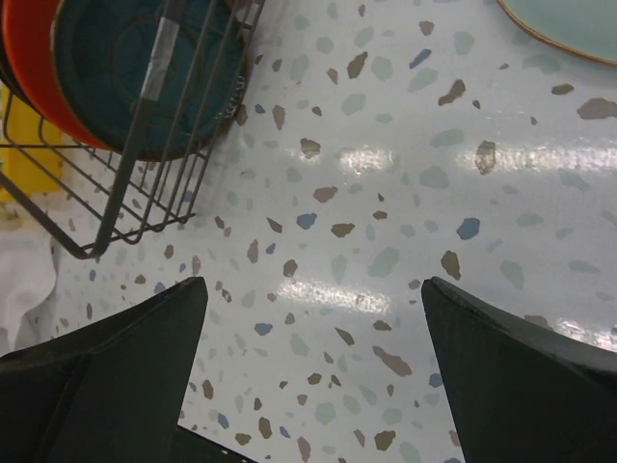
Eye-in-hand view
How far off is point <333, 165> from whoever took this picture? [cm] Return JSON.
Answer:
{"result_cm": 28.8}
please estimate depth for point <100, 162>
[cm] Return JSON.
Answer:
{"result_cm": 41.3}
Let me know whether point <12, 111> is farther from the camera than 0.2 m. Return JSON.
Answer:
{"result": true}
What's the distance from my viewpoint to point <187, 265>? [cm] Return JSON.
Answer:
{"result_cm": 37.0}
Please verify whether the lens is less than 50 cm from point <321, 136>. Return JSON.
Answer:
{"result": true}
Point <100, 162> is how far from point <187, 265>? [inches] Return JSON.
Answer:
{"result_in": 6.4}
